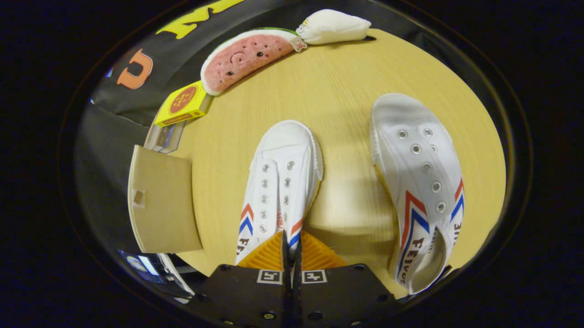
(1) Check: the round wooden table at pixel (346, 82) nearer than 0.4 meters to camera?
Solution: yes
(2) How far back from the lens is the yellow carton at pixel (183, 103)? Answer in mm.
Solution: approximately 340 millimeters
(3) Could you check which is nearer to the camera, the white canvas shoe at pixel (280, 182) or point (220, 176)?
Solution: the white canvas shoe at pixel (280, 182)
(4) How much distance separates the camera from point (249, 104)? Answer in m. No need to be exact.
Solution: approximately 0.28 meters
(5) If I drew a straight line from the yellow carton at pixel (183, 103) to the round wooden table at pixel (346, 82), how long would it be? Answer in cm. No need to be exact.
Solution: approximately 50 centimeters
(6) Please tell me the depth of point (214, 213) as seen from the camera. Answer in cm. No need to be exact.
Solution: approximately 24 centimeters
